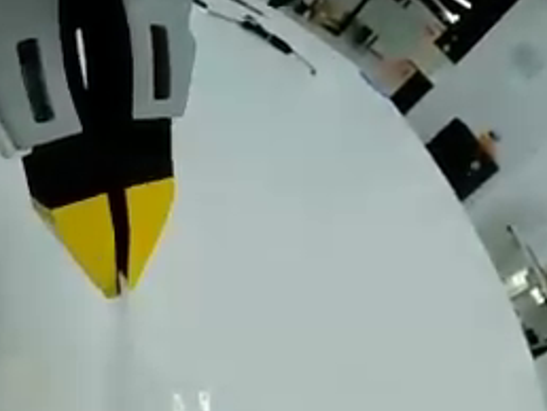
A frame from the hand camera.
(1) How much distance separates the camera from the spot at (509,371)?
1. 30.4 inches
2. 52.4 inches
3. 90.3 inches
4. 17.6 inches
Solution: 1
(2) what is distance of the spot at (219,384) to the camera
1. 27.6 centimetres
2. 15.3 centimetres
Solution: 1
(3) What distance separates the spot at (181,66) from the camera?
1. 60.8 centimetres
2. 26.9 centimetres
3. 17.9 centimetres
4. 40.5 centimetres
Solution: 3
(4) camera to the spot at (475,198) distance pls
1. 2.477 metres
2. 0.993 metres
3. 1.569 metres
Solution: 1
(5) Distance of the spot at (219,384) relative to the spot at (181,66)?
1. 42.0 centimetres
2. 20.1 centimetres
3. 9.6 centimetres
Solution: 2
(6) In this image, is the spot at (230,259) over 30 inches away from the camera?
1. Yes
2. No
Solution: 2
